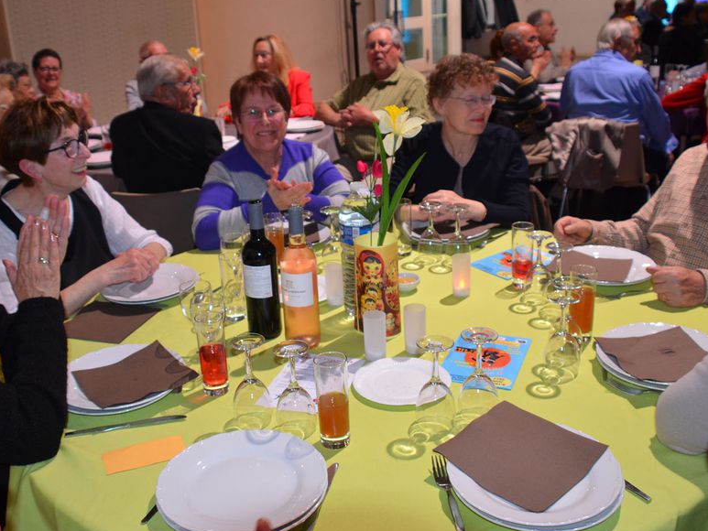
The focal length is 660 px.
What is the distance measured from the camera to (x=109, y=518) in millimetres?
1225

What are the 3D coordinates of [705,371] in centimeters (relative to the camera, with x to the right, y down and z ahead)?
(68, 21, 128)

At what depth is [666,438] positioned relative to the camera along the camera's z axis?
1332 mm

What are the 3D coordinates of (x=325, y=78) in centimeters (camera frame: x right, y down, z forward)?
(-37, -241, 842)

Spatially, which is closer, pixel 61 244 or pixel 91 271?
pixel 61 244

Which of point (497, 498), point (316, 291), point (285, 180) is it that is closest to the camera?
point (497, 498)

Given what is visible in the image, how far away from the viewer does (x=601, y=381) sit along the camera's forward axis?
1.61 m

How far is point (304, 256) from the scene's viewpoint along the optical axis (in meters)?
1.72

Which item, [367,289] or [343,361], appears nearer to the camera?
[343,361]

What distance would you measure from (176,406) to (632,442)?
103 centimetres

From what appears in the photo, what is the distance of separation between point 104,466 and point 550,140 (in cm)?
436

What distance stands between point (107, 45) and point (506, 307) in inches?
249

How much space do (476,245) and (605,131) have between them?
2468 millimetres

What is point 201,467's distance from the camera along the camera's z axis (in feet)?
4.35

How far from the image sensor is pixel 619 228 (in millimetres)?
2600

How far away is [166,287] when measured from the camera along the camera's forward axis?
2228 mm

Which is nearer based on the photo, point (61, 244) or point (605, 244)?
point (61, 244)

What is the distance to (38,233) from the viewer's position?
69.6 inches

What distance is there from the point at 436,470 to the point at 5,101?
391 cm

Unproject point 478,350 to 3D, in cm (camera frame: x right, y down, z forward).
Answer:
(29, 19, 151)

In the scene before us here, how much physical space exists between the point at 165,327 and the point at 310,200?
3.35ft

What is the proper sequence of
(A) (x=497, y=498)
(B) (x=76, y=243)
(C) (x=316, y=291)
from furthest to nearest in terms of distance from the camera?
(B) (x=76, y=243) > (C) (x=316, y=291) > (A) (x=497, y=498)

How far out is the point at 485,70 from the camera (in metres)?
3.02
